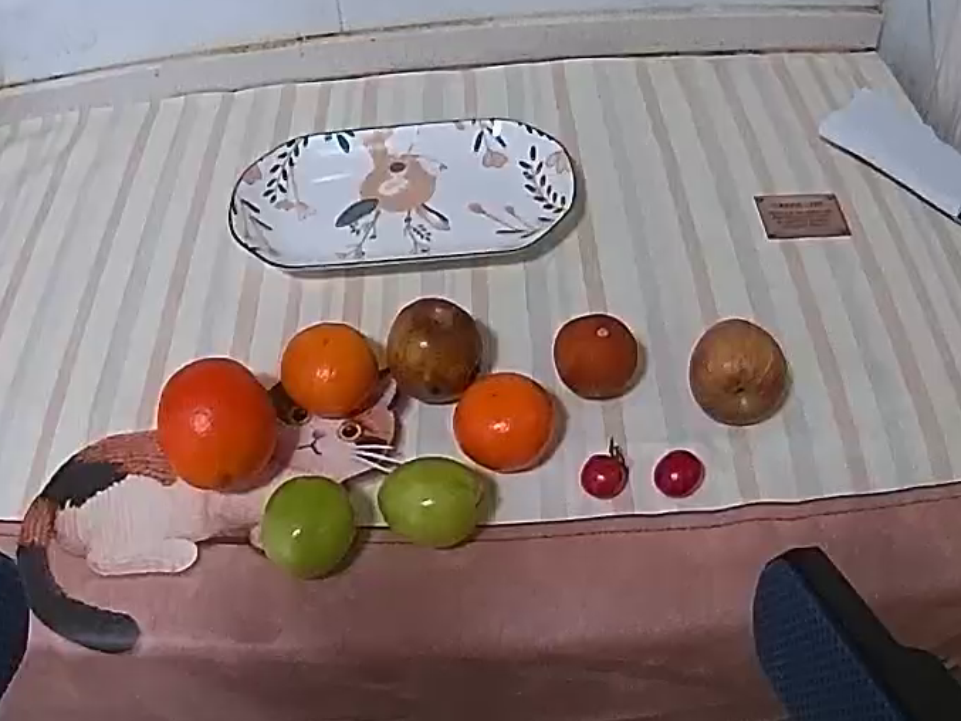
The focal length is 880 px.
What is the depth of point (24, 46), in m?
0.837
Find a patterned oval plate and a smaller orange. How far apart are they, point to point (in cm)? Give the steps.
Patterned oval plate: at (432, 193), depth ≈ 72.0 cm
Smaller orange: at (503, 425), depth ≈ 53.1 cm
Offset across the image ≈ 16.8 cm
Depth offset = 72.0 − 53.1 = 18.9 cm
Distance = √(offset across the image² + depth offset²) = √(16.8² + 18.9²) = 25.3 cm
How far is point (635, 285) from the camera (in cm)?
63.8
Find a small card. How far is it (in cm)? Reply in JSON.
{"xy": [818, 213], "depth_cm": 66.1}
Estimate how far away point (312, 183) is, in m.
0.747
